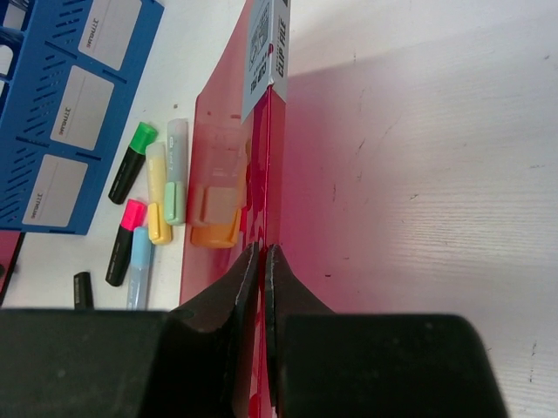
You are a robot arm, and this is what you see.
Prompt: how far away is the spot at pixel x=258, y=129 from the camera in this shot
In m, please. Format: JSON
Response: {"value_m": 0.158}

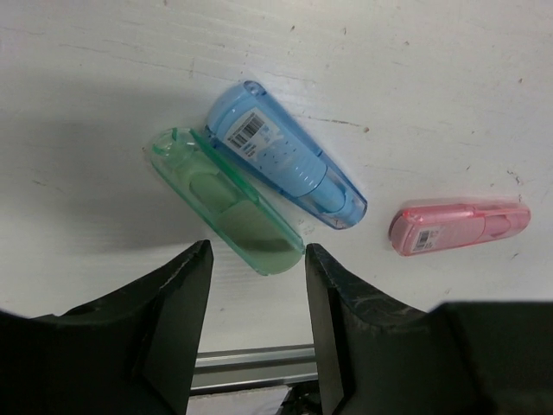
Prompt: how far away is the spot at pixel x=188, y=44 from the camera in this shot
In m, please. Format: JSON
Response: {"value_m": 0.109}

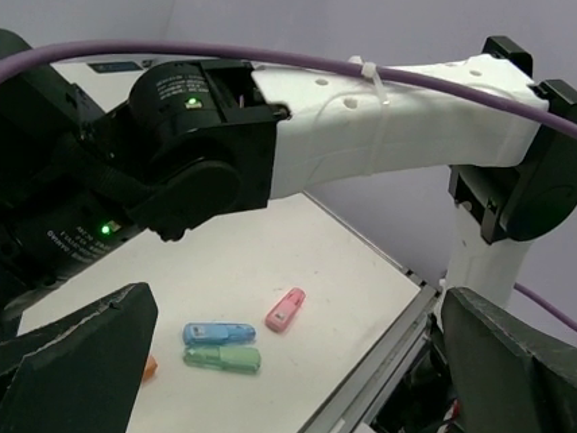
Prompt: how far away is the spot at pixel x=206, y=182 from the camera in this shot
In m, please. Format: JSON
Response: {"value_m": 0.254}

